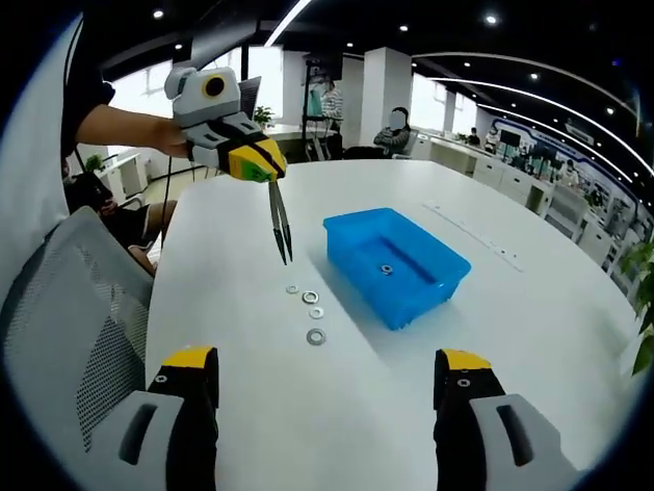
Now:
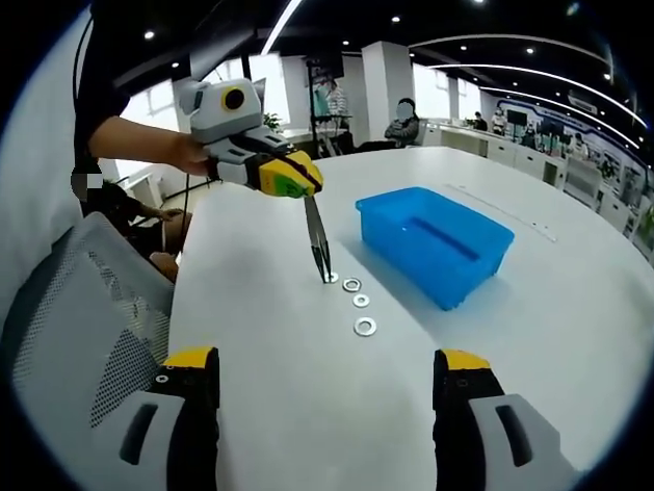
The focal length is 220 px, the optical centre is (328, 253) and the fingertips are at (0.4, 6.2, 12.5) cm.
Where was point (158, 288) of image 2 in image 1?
[139, 282]
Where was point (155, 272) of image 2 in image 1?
[136, 265]
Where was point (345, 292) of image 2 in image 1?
[303, 303]
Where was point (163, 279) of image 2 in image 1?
[143, 272]
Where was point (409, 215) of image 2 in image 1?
[374, 235]
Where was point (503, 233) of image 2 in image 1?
[460, 263]
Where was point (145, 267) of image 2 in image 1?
[127, 261]
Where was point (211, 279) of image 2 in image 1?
[187, 278]
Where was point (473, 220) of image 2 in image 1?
[433, 246]
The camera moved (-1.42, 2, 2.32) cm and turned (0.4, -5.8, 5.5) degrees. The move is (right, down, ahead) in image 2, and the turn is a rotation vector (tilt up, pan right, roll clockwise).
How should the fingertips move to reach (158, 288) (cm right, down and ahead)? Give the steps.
Match in image 1: (139, 282)
Lens distortion: too large to triangulate
Estimated depth: about 22.3 cm
Right of the camera: about -22.4 cm
Down from the camera: about 4.7 cm
Offset = (right, down, depth) - fingertips = (-22.4, 4.7, 22.3) - (0.4, 6.2, 12.5) = (-22.8, -1.5, 9.8) cm
Is that point where the fingertips would close? no
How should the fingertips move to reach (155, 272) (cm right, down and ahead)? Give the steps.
Match in image 1: (136, 265)
Lens distortion: too large to triangulate
Estimated depth: about 22.7 cm
Right of the camera: about -23.3 cm
Down from the camera: about 2.6 cm
Offset = (right, down, depth) - fingertips = (-23.3, 2.6, 22.7) - (0.4, 6.2, 12.5) = (-23.7, -3.6, 10.2) cm
Is that point where the fingertips would close? no
